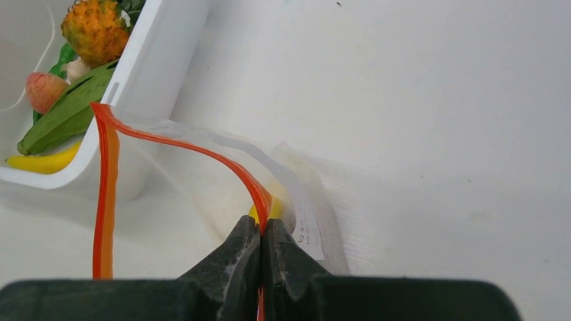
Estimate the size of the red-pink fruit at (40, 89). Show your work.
Real size ~ 5.7 cm
Edge pixels: (30, 102), (54, 75)
Size in pixels = sqrt((54 - 30)**2 + (102 - 75)**2) = 36 px
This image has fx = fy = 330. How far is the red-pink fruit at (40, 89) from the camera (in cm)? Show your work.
Depth = focal length * real size / size in pixels = 330 * 5.7 / 36 = 52.2 cm
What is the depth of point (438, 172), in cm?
38.9
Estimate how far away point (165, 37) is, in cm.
41.5
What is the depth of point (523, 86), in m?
0.400
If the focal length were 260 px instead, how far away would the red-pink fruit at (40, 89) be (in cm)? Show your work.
Depth = focal length * real size / size in pixels = 260 * 5.7 / 36 = 41.2 cm
